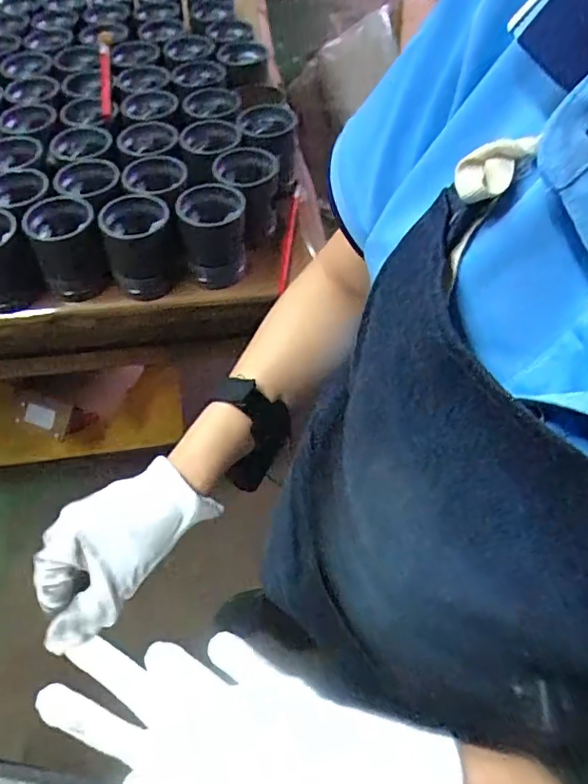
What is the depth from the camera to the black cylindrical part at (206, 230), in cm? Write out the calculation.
Edge pixels: (210, 183), (213, 289)
Actual span across the view ≈ 14.9 cm
Span in pixels = √((213 - 210)² + (289 - 183)²) = 106 px
Focal length ≈ 540 px
Distance = focal length · actual span / span in pixels = 540 · 14.9 / 106 = 75.9 cm
